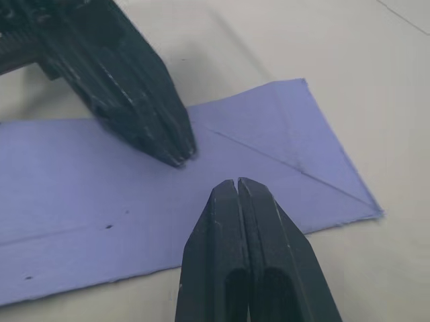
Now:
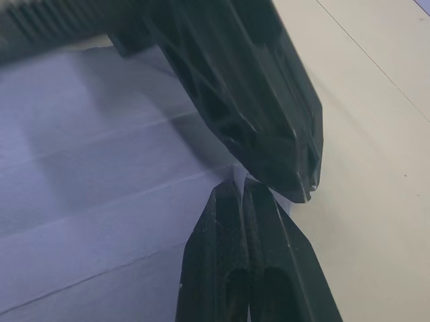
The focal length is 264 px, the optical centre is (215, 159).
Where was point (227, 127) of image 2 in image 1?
moved
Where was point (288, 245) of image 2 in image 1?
on the gripper
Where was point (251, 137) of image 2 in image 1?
moved
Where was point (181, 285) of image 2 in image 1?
on the gripper
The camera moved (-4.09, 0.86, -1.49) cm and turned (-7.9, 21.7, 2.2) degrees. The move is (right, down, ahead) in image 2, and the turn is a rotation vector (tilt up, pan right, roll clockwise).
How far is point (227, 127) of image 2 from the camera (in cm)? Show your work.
In image 1: it moved, so can't triangulate
Depth by eye ≈ 7.4 cm
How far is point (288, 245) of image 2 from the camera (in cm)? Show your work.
In image 1: it moves with the camera, so can't triangulate
Depth by eye ≈ 6.2 cm
